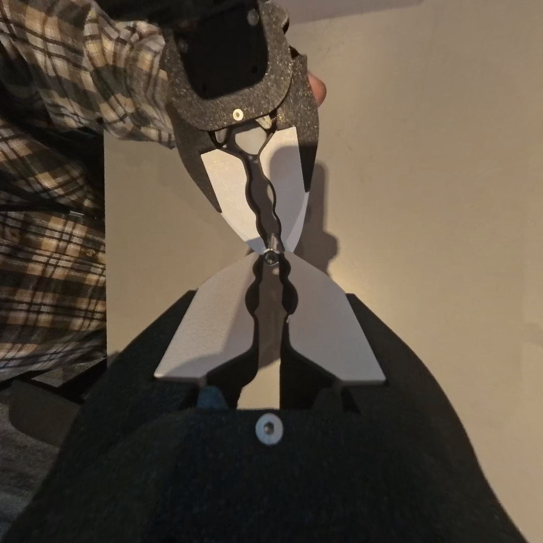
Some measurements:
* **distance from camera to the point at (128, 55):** 20.4 cm
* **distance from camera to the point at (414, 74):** 23.5 cm
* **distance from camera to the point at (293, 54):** 14.1 cm
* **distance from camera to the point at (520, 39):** 21.8 cm
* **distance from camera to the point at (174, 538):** 3.6 cm
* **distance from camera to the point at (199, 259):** 28.8 cm
